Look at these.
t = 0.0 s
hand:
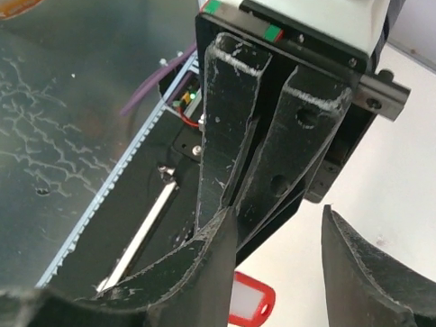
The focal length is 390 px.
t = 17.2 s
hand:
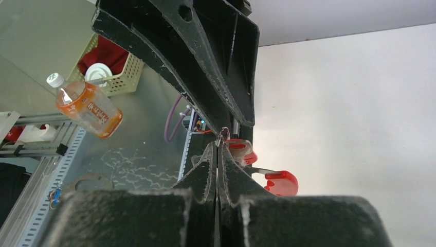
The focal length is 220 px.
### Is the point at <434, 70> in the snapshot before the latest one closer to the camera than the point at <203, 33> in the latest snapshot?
no

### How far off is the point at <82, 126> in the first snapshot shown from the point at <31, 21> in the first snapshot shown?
172 millimetres

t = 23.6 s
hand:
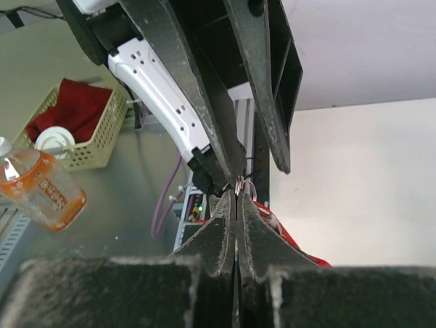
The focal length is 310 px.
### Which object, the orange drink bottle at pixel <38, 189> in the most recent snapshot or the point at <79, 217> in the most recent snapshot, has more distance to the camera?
the point at <79, 217> in the most recent snapshot

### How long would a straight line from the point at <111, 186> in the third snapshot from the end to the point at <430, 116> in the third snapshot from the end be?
511 millimetres

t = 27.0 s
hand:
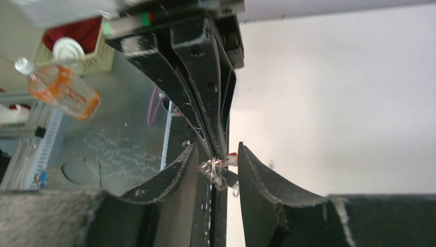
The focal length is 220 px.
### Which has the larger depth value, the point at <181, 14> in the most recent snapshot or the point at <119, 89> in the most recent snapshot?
the point at <119, 89> in the most recent snapshot

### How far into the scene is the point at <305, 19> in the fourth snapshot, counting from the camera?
637 millimetres

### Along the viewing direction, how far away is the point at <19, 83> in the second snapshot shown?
1298 millimetres

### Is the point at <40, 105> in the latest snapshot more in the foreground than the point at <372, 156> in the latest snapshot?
no

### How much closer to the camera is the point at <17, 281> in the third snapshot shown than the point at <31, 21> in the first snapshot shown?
558 millimetres

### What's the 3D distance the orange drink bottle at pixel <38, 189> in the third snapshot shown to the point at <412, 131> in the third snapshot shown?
712 millimetres

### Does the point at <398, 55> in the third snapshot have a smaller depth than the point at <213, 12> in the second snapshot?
no

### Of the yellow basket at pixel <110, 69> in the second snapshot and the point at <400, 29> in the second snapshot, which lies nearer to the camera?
the point at <400, 29> in the second snapshot

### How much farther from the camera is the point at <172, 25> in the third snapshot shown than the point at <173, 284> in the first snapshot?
70 millimetres

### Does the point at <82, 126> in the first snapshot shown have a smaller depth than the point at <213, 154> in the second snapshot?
no

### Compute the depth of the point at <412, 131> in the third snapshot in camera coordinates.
605 millimetres

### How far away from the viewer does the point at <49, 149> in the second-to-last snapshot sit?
689 millimetres

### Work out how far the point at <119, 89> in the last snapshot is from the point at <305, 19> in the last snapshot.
577 millimetres

